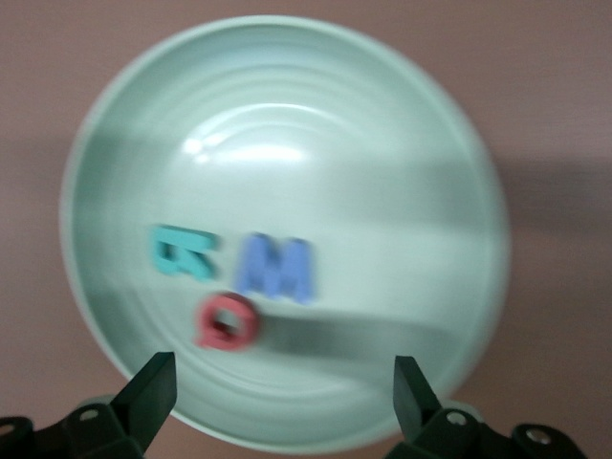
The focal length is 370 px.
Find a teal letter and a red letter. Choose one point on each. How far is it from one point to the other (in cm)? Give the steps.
Teal letter: pixel (183, 251), depth: about 19.0 cm
Red letter: pixel (228, 320), depth: about 19.9 cm
Gap in the image plane: about 4.3 cm
Depth gap = 19.9 - 19.0 = 0.9 cm
Straight-line distance = sqrt(gap in the image plane^2 + depth gap^2) = sqrt(4.3^2 + 0.9^2) = 4.4 cm
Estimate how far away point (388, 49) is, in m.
0.163
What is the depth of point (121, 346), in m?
0.195
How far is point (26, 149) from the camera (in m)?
0.205
